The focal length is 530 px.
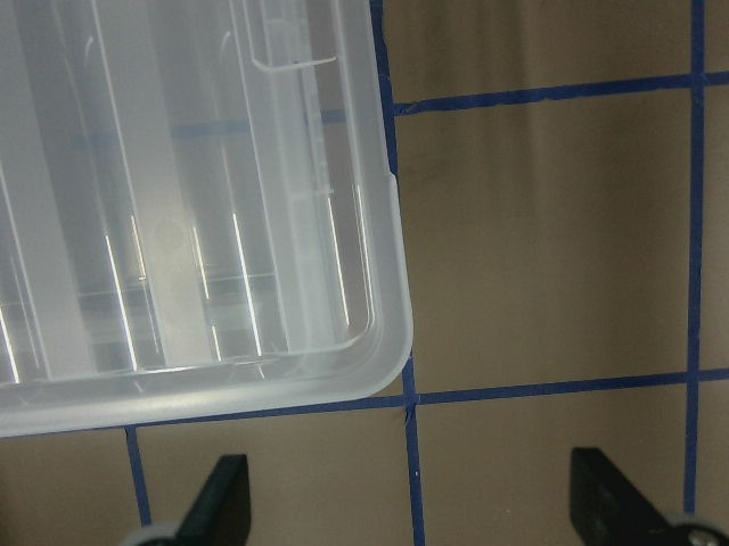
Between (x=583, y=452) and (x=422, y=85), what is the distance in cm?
32.7

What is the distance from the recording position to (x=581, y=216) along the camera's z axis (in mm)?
420

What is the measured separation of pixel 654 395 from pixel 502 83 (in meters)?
0.286

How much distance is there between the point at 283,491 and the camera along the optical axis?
470mm

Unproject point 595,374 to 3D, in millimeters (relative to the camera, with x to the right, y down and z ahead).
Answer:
(191, 85, 443)

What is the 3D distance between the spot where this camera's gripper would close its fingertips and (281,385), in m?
0.114

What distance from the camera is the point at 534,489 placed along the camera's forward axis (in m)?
0.463

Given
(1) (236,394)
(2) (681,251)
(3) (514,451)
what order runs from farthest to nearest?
1. (3) (514,451)
2. (2) (681,251)
3. (1) (236,394)

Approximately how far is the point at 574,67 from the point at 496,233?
0.450 feet

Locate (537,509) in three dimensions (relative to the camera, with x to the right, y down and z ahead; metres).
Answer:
(0.150, 0.208, 0.466)

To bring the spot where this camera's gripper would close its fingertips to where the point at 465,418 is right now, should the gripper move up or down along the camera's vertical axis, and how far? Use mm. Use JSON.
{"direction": "down", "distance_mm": 66}

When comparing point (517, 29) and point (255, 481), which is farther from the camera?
point (255, 481)

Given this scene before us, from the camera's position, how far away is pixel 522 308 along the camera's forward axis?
434mm

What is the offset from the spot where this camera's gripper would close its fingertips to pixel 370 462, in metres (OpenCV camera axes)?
(-0.008, 0.108, 0.302)

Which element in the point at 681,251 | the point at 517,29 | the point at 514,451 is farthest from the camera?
the point at 514,451

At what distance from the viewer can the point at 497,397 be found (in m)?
0.448

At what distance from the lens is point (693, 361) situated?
43.8 centimetres

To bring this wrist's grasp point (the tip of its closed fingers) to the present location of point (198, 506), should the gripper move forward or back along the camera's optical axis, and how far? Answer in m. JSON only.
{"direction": "back", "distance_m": 0.042}

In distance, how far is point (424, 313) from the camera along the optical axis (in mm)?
437

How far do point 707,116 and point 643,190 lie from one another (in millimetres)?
72

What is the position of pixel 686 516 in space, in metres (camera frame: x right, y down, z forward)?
(0.279, 0.214, 0.460)

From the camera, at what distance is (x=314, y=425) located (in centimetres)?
45.7

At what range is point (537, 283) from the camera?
43.0 cm

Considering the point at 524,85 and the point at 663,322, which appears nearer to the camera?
the point at 524,85

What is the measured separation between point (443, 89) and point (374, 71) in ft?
0.584

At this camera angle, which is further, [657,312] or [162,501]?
[162,501]

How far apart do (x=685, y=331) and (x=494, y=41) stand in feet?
0.916
